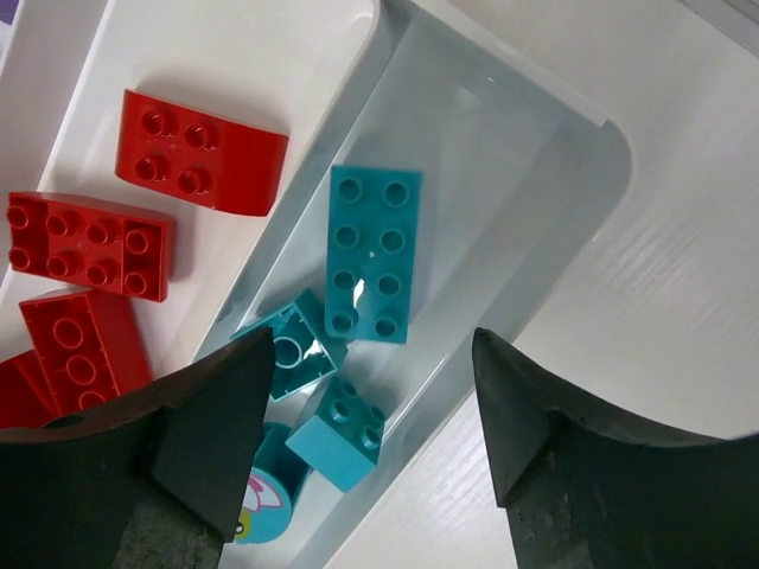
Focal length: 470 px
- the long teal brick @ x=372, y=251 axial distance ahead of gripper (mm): 32
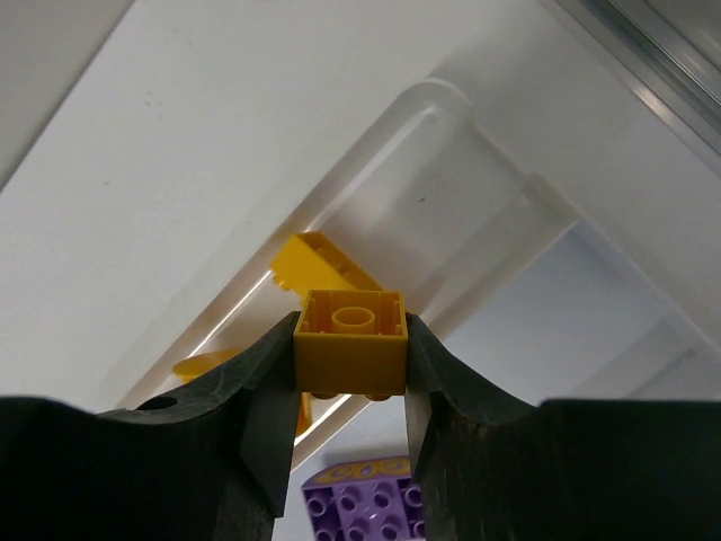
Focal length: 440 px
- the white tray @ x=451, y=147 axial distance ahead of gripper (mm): 87
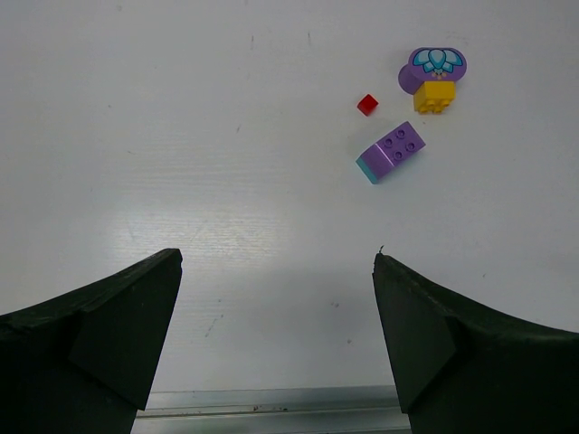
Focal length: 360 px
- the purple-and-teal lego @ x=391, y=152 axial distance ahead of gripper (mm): 191
